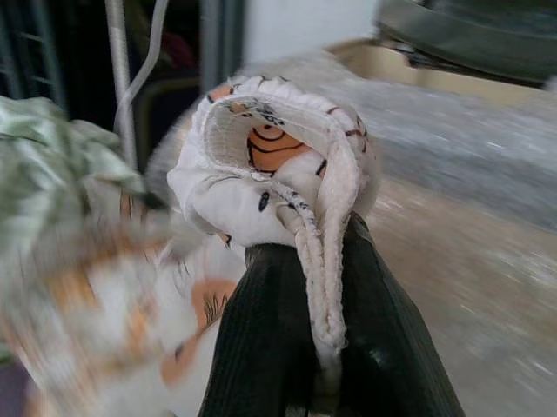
Q: camera distance: pixel (46, 59) less than pixel (459, 67)? Return JSON.
A: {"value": false}
Q: What depth would a depth sensor at the camera report for pixel (312, 188)? I need it in m. Return JSON.
A: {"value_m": 0.080}
Q: How far do you reckon pixel (46, 59) is from pixel (299, 137)? I need it in m. Return JSON.
A: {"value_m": 1.255}
Q: What's the distance from my viewpoint to pixel (227, 182)? I need it in m. Return JSON.
A: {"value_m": 0.087}
Q: Determine whether pixel (273, 187) or pixel (266, 25) is closer to the camera. Return JSON.
A: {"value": "pixel (273, 187)"}
Q: Depth reading at pixel (299, 137)? I need it in m. Return JSON.
A: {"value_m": 0.092}
